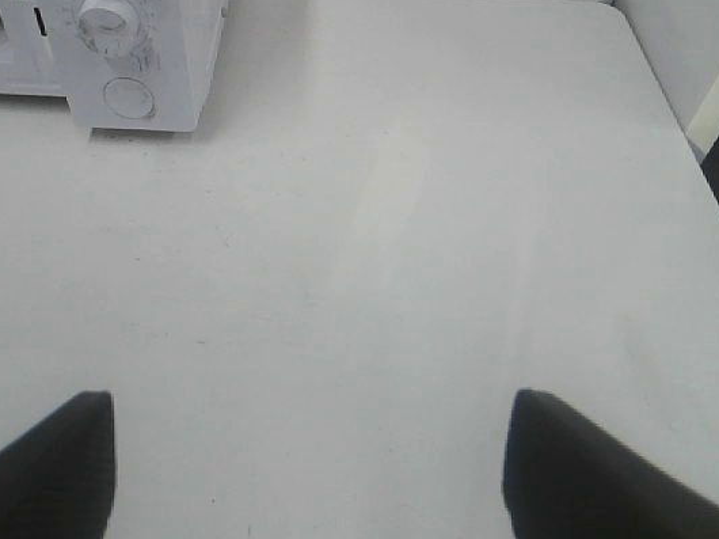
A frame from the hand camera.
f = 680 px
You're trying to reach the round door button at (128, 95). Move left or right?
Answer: I'd say left.
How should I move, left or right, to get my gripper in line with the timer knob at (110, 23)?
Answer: Left for the timer knob at (110, 23).
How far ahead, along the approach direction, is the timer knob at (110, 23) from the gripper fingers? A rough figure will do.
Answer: I'd say 36 centimetres.
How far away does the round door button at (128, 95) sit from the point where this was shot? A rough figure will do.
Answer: I'd say 49 centimetres.
